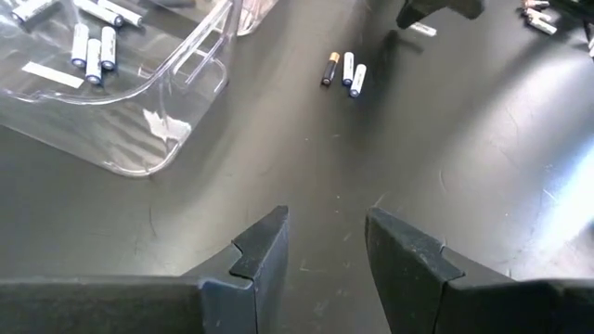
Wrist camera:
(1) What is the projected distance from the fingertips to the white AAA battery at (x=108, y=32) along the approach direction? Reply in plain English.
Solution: The white AAA battery at (x=108, y=32) is 0.200m ahead.
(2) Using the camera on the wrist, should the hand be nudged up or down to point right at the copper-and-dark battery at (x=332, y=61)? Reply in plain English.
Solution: Up.
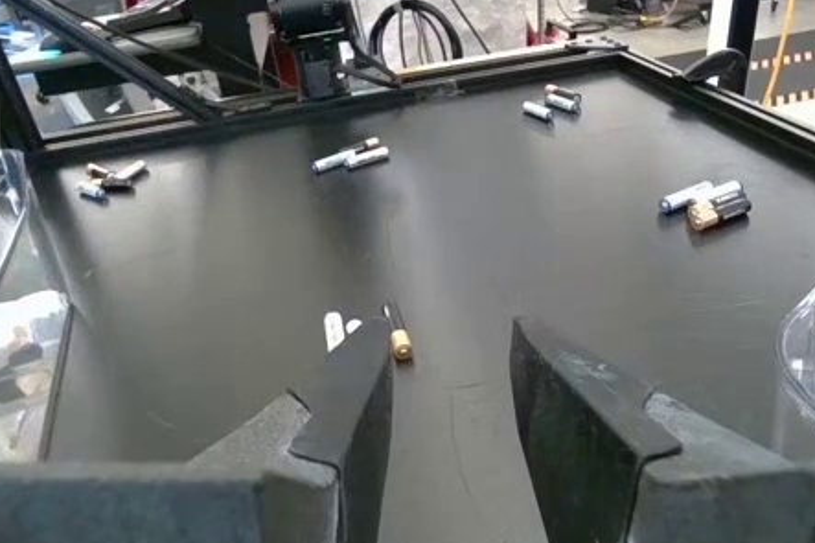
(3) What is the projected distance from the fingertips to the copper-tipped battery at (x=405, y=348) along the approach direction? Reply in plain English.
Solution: The copper-tipped battery at (x=405, y=348) is 0.187m ahead.
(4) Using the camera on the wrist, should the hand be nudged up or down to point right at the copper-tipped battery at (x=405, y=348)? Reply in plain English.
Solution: Down.
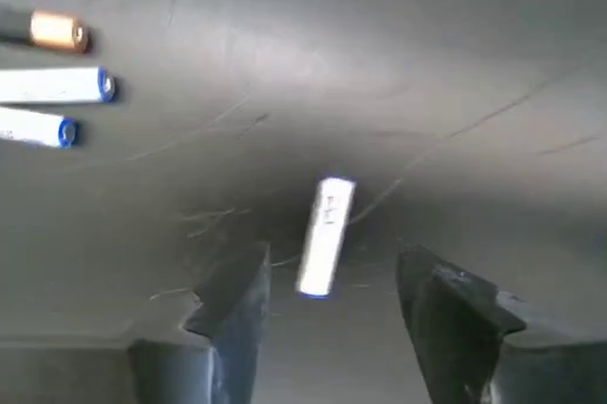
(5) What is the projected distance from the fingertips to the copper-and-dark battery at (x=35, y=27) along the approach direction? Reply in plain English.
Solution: The copper-and-dark battery at (x=35, y=27) is 0.038m ahead.
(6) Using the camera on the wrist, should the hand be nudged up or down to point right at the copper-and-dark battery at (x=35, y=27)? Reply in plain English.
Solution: Up.
